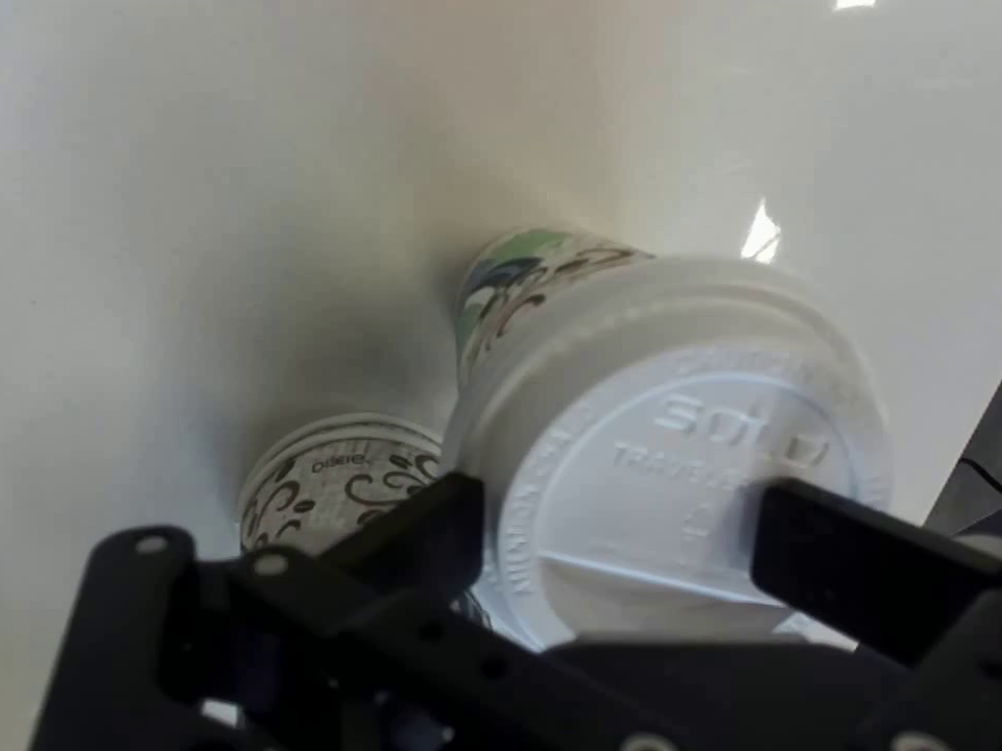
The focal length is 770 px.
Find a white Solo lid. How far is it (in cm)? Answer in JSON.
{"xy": [671, 389], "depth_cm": 12.4}
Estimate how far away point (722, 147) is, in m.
0.24
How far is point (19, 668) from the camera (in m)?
0.29
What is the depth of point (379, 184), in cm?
23.0
